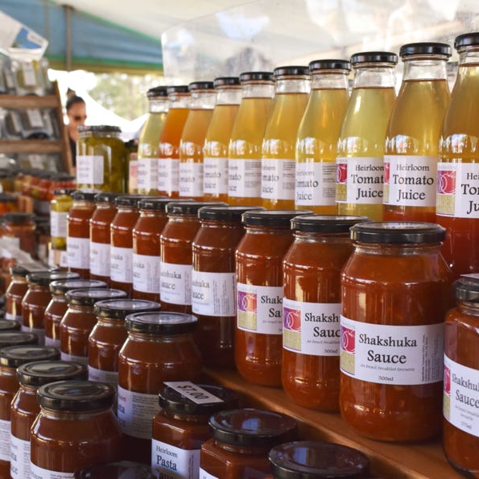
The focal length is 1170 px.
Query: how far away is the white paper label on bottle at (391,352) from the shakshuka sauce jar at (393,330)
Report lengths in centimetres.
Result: It's about 1.6 cm.
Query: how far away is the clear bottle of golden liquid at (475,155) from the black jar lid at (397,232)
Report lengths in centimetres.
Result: It's about 9.1 cm.
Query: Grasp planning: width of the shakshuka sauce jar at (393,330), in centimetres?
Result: 7.0 cm wide.
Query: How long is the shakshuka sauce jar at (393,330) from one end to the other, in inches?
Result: Somewhere around 5.8 in.
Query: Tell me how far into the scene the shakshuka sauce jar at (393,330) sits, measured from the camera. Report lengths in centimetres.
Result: It's 79.4 cm away.
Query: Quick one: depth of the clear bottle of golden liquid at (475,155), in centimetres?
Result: 82.7 cm.
